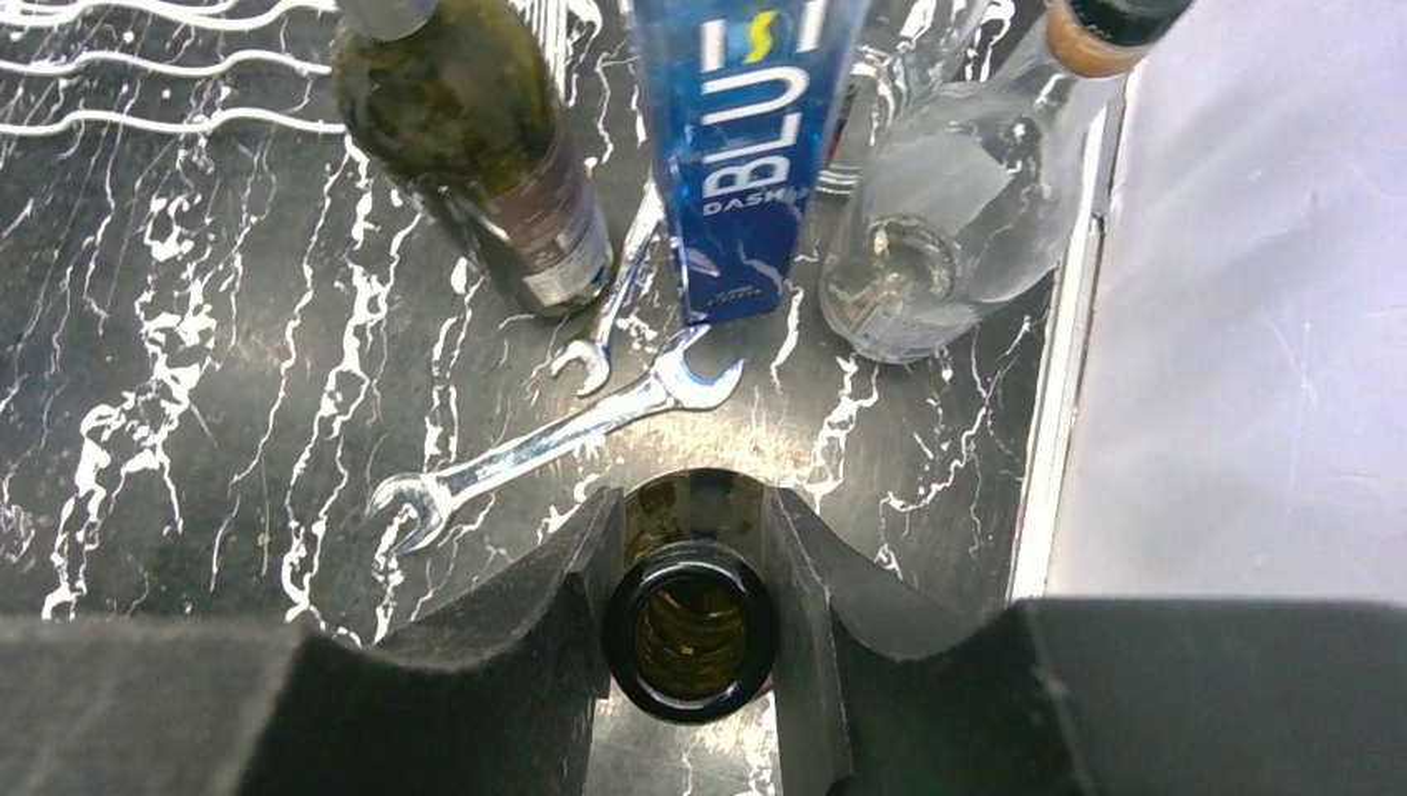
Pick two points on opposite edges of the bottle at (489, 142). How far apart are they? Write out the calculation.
True size ≈ 6.5 cm
Endpoints: (394, 179), (563, 115)
Size in pixels = √((563 - 394)² + (179 - 115)²) = 181 px
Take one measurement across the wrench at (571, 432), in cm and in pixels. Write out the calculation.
True size ≈ 18.6 cm
Endpoints: (398, 520), (692, 372)
Size in pixels = √((692 - 398)² + (520 - 372)²) = 329 px
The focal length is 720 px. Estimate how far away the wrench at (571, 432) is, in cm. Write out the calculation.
Depth = focal length × true size / size in pixels = 720 × 18.6 / 329 = 40.7 cm
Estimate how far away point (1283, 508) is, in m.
0.258
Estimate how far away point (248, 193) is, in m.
0.437
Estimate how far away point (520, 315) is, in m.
0.424
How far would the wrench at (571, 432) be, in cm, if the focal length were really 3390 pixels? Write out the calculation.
Depth = focal length × true size / size in pixels = 3390 × 18.6 / 329 = 191.7 cm
